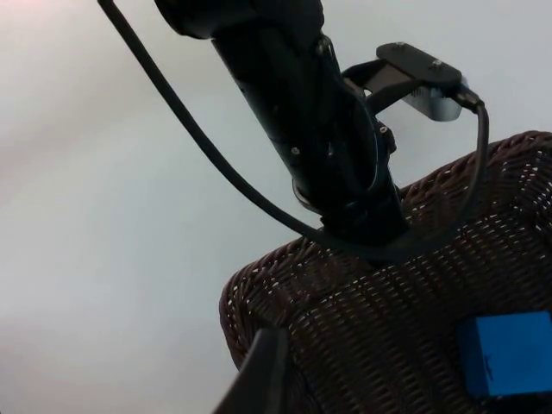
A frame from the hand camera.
Query: How far does the camera sit from the basket near (362, 345)? A rough figure will do.
Result: 41 centimeters
Query: What distance is the blue block near (504, 354) from the camera at? A rough figure will do.
Result: 35 centimeters
Query: Which of pixel (107, 381) and pixel (245, 344) is at the greater distance from the camera?
Result: Pixel (107, 381)
Query: What distance separates pixel (211, 244) from the camera? A rough figure will do.
Result: 46 centimeters
Query: Is pixel (424, 109) out past 50 centimeters from the camera? Return a boolean.
Result: False
Query: Is pixel (50, 131) more in the foreground than pixel (314, 16)? Return a boolean.
Result: False
Query: is pixel (528, 277) further away than 30 centimeters from cam
Return a boolean.
Result: True
